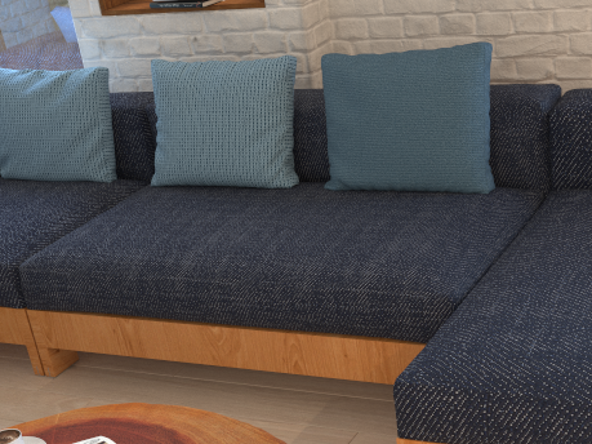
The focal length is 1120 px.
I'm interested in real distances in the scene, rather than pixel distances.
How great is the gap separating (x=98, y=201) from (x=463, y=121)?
1.31m

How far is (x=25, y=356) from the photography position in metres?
3.78

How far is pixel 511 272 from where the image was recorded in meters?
2.80

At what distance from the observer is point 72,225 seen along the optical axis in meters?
3.76

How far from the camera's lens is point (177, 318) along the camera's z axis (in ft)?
10.6

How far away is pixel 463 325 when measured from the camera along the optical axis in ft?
8.45

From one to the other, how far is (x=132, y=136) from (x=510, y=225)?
1.50m

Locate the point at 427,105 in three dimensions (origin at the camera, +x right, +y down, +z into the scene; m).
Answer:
(0.38, -0.33, 3.36)

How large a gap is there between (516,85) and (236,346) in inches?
45.9

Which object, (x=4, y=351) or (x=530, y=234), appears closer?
(x=530, y=234)

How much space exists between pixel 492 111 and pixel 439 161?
237mm

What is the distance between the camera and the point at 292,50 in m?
3.99

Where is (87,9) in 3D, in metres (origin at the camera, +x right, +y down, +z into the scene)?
(-0.75, -0.75, 4.33)

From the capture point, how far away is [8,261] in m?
3.51

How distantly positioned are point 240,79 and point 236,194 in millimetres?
353

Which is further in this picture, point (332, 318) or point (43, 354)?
point (43, 354)

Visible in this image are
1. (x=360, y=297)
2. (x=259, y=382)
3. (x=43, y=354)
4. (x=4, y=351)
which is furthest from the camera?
(x=4, y=351)

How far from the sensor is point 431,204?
3302 mm

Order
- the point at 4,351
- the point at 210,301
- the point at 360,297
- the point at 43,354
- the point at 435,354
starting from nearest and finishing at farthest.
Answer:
the point at 435,354 < the point at 360,297 < the point at 210,301 < the point at 43,354 < the point at 4,351

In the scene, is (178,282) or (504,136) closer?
(178,282)

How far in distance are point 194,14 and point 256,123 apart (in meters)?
0.66

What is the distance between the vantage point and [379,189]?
3.48 meters

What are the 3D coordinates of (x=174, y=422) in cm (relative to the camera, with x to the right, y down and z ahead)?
(-25, 40, 226)
